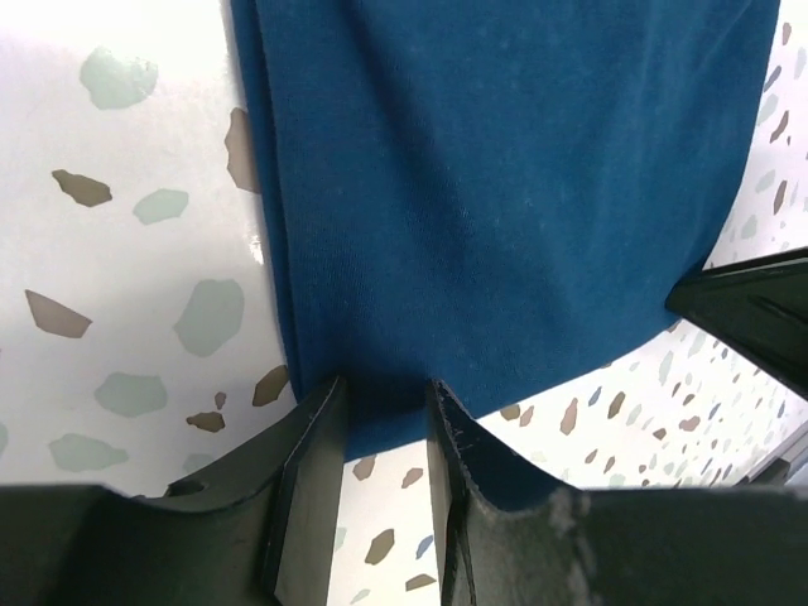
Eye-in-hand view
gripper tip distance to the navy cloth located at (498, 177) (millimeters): 74
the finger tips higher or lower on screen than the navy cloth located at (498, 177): lower
